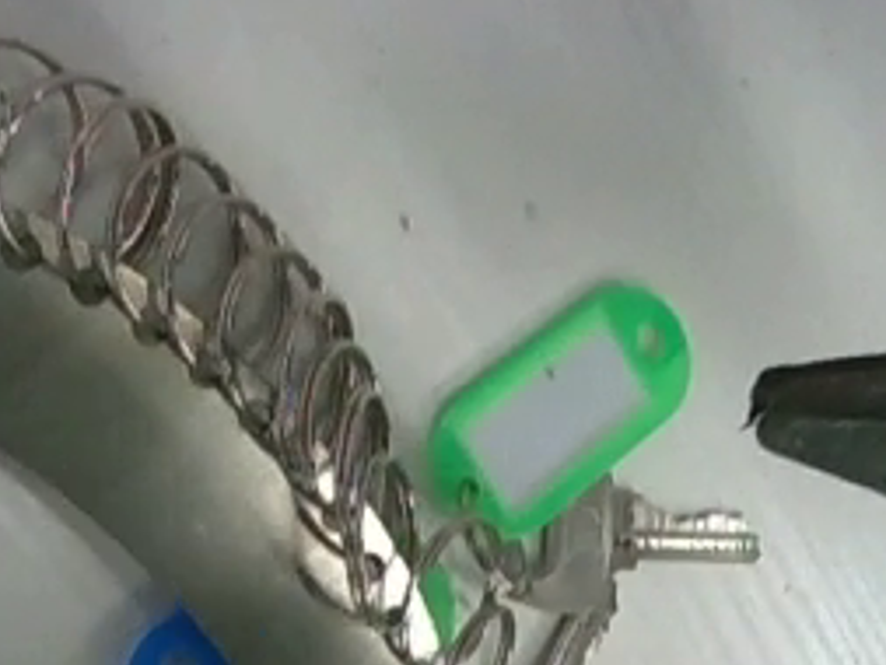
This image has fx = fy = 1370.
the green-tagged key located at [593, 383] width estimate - 2.3 centimeters
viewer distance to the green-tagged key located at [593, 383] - 19.9 centimeters
